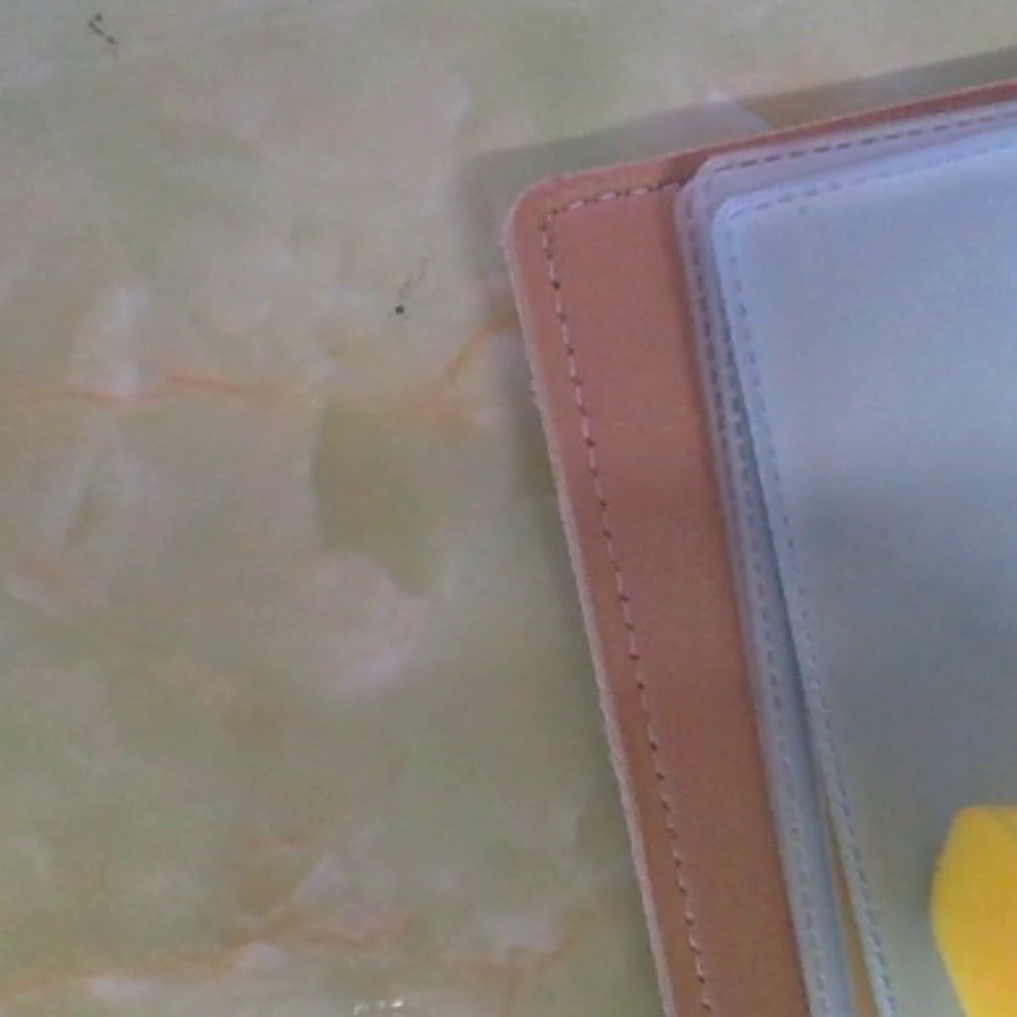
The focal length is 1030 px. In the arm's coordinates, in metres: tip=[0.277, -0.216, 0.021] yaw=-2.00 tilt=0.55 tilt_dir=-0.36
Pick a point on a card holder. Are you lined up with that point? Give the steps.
Card holder: pixel (622, 630)
Where the gripper would land: (427, 769)
Gap right in the picture ≈ 0.020 m
Gap up in the picture ≈ 0.015 m
Picture right, in the arm's axes = (cos(yaw), sin(yaw)) = (cos(-2.00), sin(-2.00)) = (-0.416, -0.909)
Picture up, in the arm's axes = (-sin(yaw), cos(yaw)) = (0.909, -0.416)
Move = gap right × picture right + gap up × picture up = 0.020 × (-0.416, -0.909) + 0.015 × (0.909, -0.416) = (0.005, -0.024) m
Target = tip + move = (0.277, -0.216) + (0.005, -0.024) = (0.282, -0.240) m
Distance to move = √(0.005² + (-0.024)²) = 0.025 m
Lined up (within 0.02 m)? 0.025 ≥ 0.02, so no
